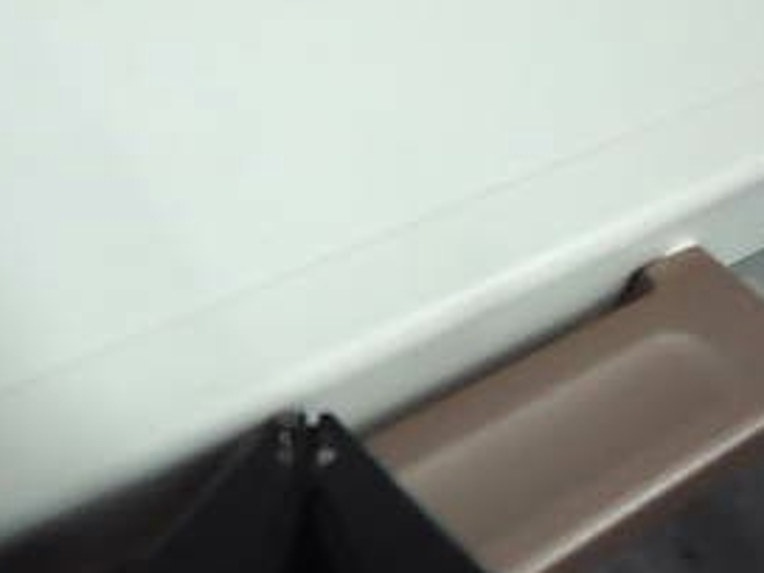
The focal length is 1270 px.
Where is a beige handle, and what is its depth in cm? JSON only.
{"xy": [594, 431], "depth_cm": 15.2}
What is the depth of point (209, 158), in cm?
15.8
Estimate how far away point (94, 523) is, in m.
0.132
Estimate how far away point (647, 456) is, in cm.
15.1
